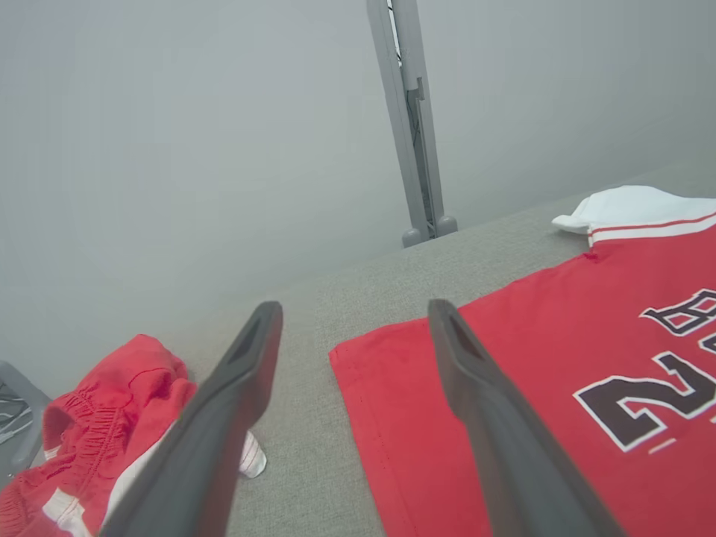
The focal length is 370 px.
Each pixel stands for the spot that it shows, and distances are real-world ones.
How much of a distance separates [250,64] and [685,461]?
0.632 metres

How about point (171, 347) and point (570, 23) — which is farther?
point (570, 23)

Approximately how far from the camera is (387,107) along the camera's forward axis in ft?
1.967

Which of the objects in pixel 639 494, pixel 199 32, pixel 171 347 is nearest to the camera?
pixel 639 494

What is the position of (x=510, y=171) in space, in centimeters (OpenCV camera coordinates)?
(28.8, -18.5, 69.3)

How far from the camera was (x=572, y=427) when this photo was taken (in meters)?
0.205

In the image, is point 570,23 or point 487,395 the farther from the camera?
point 570,23

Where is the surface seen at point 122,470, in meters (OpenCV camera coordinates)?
(-0.144, 0.124, 0.214)

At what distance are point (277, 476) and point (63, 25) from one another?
0.628m

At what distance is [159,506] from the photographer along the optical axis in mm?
53

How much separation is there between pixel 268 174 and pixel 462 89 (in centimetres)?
35.0

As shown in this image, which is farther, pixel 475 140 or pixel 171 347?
pixel 475 140

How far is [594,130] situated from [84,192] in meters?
0.898

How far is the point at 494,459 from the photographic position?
62mm

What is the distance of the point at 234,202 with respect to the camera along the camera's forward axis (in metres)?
0.645

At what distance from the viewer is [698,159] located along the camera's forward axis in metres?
0.440

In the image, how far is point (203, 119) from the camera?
57.0 centimetres

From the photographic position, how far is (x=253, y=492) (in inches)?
9.05

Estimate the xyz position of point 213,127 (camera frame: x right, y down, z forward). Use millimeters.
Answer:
(-225, -221, 578)

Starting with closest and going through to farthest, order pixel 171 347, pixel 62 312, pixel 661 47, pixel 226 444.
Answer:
pixel 226 444
pixel 171 347
pixel 661 47
pixel 62 312

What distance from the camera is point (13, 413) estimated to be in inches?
34.41

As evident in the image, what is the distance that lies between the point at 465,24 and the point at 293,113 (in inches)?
11.60

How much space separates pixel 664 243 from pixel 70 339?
3.238 ft
